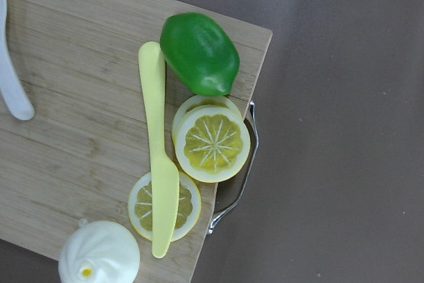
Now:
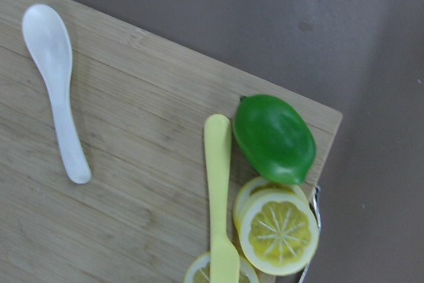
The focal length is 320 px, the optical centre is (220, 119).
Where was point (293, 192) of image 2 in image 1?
[226, 106]
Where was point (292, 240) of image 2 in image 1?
[225, 149]
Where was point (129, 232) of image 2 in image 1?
[74, 161]
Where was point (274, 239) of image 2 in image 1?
[208, 150]
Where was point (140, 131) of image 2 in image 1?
[78, 66]
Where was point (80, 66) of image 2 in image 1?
[17, 10]
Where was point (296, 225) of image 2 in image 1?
[229, 135]
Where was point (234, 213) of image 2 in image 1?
[172, 133]
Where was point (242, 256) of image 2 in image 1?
[181, 171]
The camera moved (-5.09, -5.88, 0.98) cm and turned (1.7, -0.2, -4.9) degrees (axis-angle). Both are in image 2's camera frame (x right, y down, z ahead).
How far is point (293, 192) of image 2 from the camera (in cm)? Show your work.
In image 1: (226, 106)
Lens distortion: small
With the camera's turn undone = (226, 106) rotated by (-1.7, 0.2, 4.9) degrees = (228, 116)
Disparity in y = 116 - 192 = -76 px
Pixels from centre = 116 - 119 = -3 px
Depth = (focal length * move down - pixels from centre * move ahead) / disparity = (320 * (-5.88) - (-3) * 0.98) / (-76) = (-1881.6 - (-2.94)) / (-76) = -1878.66 / (-76) = 24.7 cm
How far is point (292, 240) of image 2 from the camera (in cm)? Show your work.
In image 1: (225, 149)
Lens distortion: small
With the camera's turn undone = (225, 149) rotated by (-1.7, 0.2, 4.9) degrees = (223, 159)
Disparity in y = 159 - 240 = -81 px
Pixels from centre = 159 - 119 = 40 px
Depth = (focal length * move down - pixels from centre * move ahead) / disparity = (320 * (-5.88) - 40 * 0.98) / (-81) = (-1881.6 - 39.2) / (-81) = -1920.8 / (-81) = 23.7 cm
